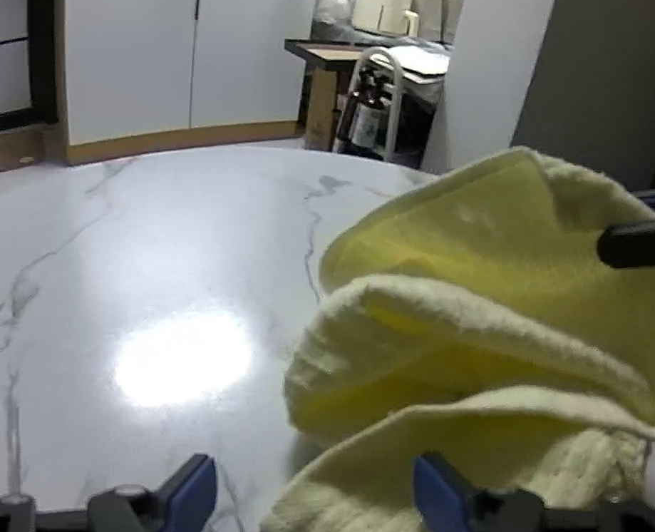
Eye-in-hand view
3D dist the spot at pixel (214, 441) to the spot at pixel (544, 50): 1095 mm
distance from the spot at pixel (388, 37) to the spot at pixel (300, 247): 1968 mm
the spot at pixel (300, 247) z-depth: 308 mm
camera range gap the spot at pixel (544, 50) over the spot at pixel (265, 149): 575 mm
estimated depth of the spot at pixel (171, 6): 1685 mm
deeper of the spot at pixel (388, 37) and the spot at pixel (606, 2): the spot at pixel (388, 37)
